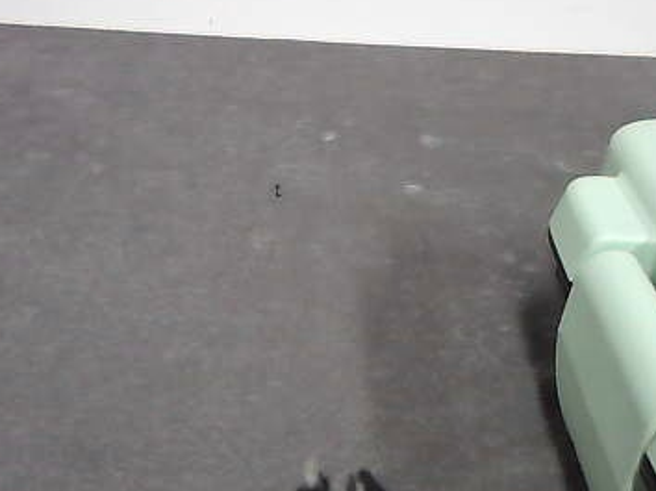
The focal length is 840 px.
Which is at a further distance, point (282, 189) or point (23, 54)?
point (23, 54)

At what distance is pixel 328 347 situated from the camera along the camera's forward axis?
34.0cm

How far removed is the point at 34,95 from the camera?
56.1 centimetres

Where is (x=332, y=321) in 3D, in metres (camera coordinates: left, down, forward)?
(-0.002, 0.032, 0.356)

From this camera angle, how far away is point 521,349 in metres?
0.345

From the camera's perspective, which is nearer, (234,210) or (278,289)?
(278,289)

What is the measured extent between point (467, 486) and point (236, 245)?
17.8cm

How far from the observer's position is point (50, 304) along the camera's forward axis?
35.7 cm

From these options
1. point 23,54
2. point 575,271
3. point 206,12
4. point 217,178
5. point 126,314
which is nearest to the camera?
point 575,271

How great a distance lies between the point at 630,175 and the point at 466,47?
423mm

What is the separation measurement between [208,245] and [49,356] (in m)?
0.103

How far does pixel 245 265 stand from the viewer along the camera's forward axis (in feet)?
1.283

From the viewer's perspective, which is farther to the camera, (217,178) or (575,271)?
(217,178)

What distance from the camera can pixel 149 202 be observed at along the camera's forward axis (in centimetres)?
43.9

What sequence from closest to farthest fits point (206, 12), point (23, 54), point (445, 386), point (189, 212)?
point (445, 386) < point (189, 212) < point (23, 54) < point (206, 12)

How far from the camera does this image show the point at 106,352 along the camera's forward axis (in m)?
0.331

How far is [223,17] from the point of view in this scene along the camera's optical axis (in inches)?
27.12

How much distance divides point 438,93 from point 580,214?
12.87 inches

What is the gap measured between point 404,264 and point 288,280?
0.058 meters

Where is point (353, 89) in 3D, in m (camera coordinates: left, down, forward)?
(-0.018, -0.109, 0.600)

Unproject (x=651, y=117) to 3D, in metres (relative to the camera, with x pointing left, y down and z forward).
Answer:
(-0.221, -0.087, 0.581)

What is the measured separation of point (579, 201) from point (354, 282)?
120 mm

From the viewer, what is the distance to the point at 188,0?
2.238 feet
